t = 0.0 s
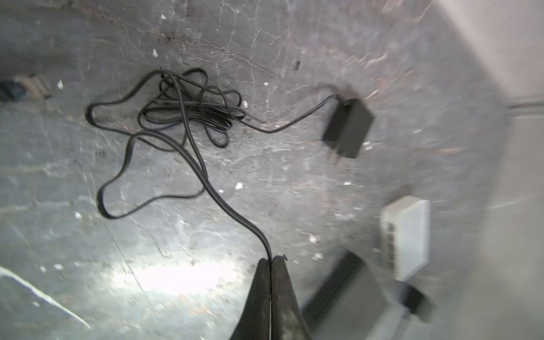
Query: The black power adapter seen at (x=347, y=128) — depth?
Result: 19.0 cm
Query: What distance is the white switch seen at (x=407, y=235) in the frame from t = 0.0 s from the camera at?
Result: 27.0 cm
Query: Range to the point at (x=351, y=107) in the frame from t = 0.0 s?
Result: 19.1 cm
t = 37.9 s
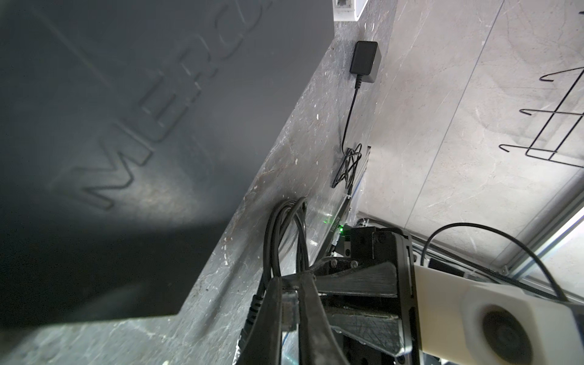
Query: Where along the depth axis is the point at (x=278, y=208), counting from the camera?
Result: 17.9 cm
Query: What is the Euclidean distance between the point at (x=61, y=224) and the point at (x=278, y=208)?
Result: 14.3 cm
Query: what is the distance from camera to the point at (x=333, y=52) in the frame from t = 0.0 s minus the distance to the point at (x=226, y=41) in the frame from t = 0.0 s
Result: 4.7 cm
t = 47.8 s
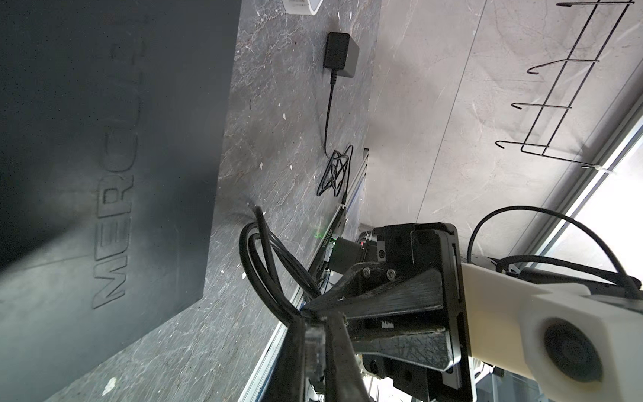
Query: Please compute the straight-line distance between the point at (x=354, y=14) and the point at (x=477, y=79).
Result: 32.7 cm
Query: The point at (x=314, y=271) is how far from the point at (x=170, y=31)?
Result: 38.9 cm
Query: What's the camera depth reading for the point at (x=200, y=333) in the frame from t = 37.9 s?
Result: 13.4 cm
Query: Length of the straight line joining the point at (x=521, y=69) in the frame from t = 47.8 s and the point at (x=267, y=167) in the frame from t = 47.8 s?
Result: 53.9 cm
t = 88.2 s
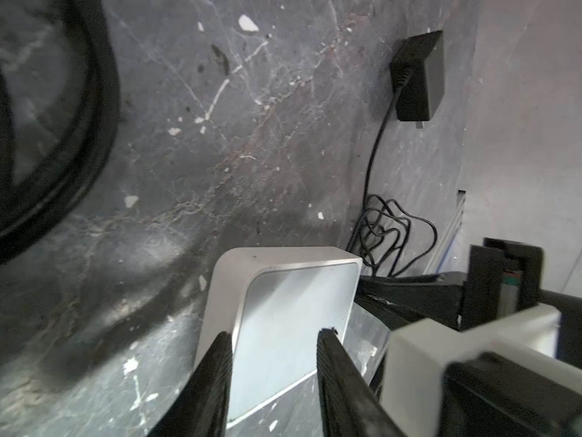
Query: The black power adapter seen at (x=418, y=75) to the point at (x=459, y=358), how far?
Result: 16.9 cm
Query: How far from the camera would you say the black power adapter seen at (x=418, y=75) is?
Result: 17.5 cm
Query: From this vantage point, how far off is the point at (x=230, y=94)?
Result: 9.5 cm
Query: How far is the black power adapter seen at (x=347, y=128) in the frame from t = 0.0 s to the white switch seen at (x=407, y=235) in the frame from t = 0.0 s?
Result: 19.2 cm
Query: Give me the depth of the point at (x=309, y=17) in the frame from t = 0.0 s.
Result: 18.6 cm
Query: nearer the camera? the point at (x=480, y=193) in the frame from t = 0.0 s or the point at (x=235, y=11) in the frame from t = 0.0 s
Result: The point at (x=235, y=11) in the frame from t = 0.0 s
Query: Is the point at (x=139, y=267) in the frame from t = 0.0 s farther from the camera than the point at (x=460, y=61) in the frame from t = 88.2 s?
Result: No
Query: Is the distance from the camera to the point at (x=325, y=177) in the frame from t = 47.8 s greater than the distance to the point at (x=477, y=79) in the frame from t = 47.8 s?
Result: No
